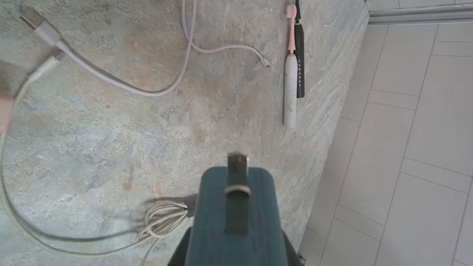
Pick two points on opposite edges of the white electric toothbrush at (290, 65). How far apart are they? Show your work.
Real size ≈ 21.6 cm
Edges: (289, 127), (292, 5)
Size in pixels = sqrt((292 - 289)^2 + (127 - 5)^2) = 122 px
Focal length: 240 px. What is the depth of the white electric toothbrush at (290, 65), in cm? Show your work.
Distance from the camera = focal length * real size / size in pixels = 240 * 21.6 / 122 = 42.5 cm
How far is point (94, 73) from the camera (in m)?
0.23
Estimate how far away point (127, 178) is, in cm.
27.8
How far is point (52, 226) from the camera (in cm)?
23.3
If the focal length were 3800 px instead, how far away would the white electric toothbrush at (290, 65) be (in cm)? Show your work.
Distance from the camera = focal length * real size / size in pixels = 3800 * 21.6 / 122 = 672.8 cm
